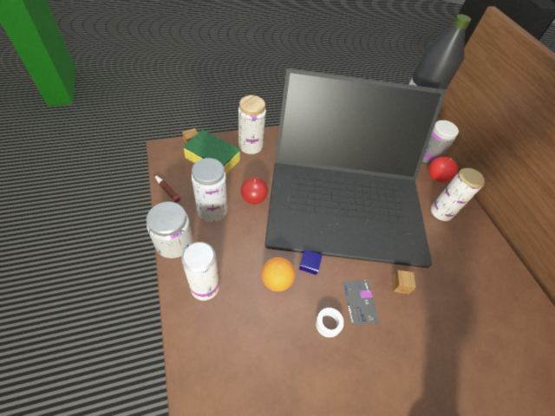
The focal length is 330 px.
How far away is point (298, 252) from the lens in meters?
0.700

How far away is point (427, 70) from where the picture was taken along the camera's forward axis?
78.4 centimetres

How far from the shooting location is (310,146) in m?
0.804

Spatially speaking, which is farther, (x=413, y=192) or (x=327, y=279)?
(x=413, y=192)

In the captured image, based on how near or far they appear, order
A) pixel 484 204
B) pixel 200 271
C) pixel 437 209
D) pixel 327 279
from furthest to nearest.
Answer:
pixel 484 204, pixel 437 209, pixel 327 279, pixel 200 271

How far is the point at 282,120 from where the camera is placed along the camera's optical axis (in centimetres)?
77.9

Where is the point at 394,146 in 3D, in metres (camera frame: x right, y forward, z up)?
(0.278, 0.798, 0.146)

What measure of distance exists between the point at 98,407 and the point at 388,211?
47.33 inches

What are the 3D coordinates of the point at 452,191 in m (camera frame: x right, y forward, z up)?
(0.375, 0.719, 0.034)

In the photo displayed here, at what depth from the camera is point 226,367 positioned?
0.564 meters

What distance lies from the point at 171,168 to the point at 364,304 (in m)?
0.529

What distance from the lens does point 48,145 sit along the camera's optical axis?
1.849m

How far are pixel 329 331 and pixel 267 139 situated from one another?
50.9 centimetres

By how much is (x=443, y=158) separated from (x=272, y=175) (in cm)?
42.4

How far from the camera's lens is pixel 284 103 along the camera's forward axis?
0.761 m

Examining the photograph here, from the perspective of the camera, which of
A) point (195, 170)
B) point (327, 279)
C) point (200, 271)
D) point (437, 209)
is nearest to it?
point (200, 271)

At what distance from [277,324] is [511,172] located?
2.240 ft

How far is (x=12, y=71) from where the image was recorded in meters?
2.176

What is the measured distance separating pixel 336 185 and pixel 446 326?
36.9 cm

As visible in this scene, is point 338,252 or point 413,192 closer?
point 338,252

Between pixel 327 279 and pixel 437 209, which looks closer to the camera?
pixel 327 279

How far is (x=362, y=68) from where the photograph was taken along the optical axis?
2.597 m

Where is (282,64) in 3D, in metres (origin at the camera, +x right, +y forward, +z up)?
(0.036, 2.518, 1.079)
